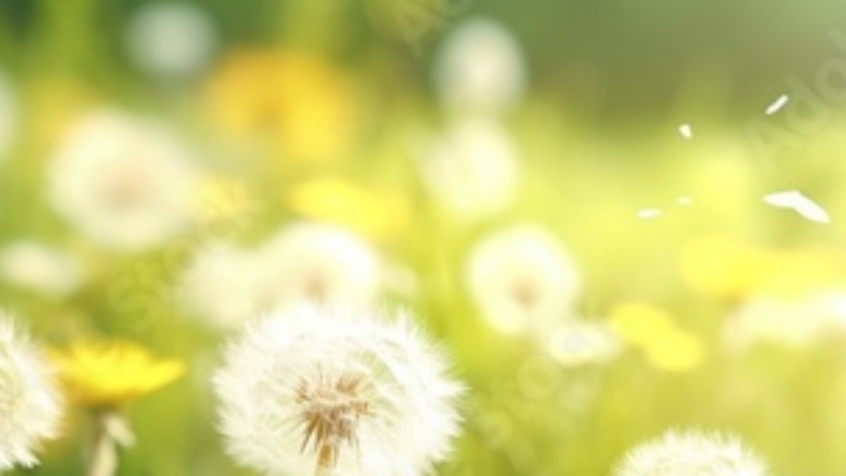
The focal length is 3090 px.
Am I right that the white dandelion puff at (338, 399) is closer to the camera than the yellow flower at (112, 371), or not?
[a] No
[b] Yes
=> [b]
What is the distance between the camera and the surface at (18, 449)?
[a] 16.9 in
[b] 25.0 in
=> [b]
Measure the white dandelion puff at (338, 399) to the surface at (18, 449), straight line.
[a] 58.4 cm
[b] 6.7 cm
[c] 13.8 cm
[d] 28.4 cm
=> [b]
